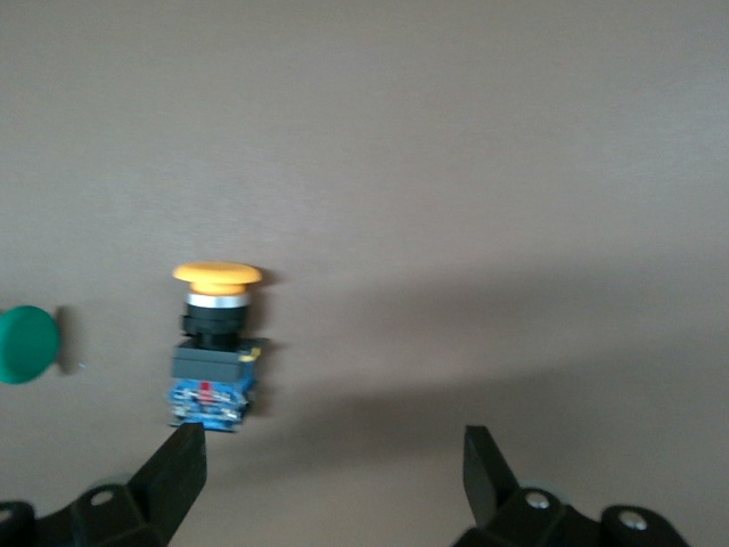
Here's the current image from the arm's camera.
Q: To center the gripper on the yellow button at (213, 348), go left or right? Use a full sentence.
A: Aligning the TCP with the yellow button at (213, 348) requires a shift to the left.
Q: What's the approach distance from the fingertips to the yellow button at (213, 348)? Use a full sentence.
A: The yellow button at (213, 348) lies ahead of the gripper tips, along the gripper axis, by 49 mm.
